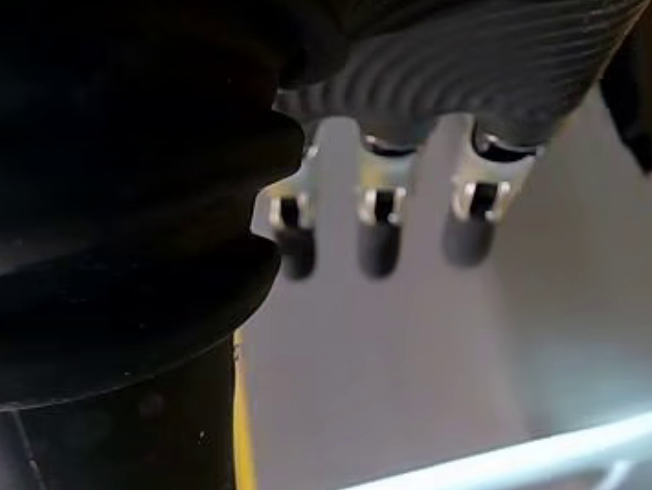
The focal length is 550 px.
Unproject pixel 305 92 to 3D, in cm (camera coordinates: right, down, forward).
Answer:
(-0.4, -2.6, 10.5)

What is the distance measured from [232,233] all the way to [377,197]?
11.7 centimetres

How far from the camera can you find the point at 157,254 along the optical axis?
6.2 centimetres

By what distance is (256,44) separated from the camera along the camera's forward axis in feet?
0.217

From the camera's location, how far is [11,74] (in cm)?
4.8

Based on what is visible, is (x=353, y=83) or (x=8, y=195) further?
(x=353, y=83)

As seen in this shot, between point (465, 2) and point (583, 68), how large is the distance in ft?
0.101

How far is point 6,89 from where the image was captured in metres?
0.048

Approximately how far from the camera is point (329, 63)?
7.7 cm

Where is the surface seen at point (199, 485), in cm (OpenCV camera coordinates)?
(-1.7, 3.3, 7.2)

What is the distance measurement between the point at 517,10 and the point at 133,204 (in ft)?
0.212

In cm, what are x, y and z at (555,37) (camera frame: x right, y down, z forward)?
(3.6, -3.2, 9.6)

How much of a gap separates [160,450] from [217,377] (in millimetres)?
12

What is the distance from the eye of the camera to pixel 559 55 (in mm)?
99

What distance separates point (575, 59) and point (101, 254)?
8.4 cm

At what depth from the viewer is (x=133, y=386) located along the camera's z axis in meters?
0.061

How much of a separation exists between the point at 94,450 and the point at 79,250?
2.5 centimetres

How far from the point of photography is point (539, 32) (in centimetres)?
9.4

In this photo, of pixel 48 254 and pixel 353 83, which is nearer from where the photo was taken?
pixel 48 254

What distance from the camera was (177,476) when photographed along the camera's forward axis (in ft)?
0.225

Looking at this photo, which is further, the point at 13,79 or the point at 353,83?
the point at 353,83
